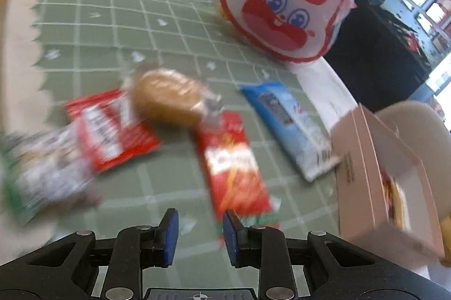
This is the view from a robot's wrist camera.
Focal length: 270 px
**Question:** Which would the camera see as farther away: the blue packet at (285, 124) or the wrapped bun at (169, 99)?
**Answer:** blue packet

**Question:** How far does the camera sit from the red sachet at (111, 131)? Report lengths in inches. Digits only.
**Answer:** 8.8

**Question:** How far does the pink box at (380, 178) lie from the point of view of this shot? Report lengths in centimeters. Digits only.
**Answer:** 25.2

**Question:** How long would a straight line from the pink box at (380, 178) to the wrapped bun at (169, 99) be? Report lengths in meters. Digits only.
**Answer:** 0.240

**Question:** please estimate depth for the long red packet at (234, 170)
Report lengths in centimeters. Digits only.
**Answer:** 25.1

